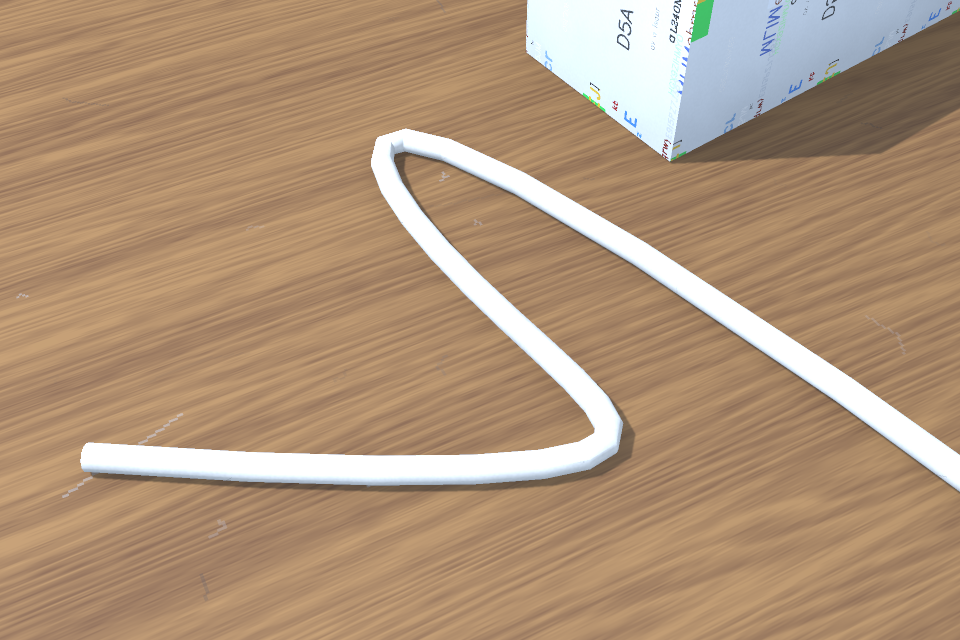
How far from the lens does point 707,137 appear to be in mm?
306

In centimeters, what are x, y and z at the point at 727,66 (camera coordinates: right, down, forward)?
(6.9, -7.0, 28.9)

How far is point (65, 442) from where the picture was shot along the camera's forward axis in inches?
9.39

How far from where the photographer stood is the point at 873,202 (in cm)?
29.1

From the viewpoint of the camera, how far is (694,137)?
0.301 meters

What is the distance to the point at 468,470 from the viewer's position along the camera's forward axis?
0.226 meters

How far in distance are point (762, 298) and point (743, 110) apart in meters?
0.070

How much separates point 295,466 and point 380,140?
0.367ft

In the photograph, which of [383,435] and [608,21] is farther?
[608,21]

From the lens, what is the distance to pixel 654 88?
292 millimetres

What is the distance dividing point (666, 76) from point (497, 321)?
8.7cm

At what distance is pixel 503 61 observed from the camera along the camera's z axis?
336mm

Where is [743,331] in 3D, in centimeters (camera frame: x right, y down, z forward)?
(6.4, 0.3, 25.4)

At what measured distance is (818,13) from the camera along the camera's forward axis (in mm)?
300

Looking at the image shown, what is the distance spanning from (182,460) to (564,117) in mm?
157

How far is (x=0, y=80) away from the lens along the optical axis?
0.331 m

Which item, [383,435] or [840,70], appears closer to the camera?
[383,435]

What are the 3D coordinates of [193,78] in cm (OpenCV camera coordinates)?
(-9.1, -7.7, 33.1)

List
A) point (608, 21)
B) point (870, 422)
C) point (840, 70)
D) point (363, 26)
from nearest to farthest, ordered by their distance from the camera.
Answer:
point (870, 422) → point (608, 21) → point (840, 70) → point (363, 26)

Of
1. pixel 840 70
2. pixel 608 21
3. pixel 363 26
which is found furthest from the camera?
pixel 363 26

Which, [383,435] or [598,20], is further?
[598,20]

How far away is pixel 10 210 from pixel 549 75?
6.50 inches

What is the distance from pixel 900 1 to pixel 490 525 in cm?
21.8
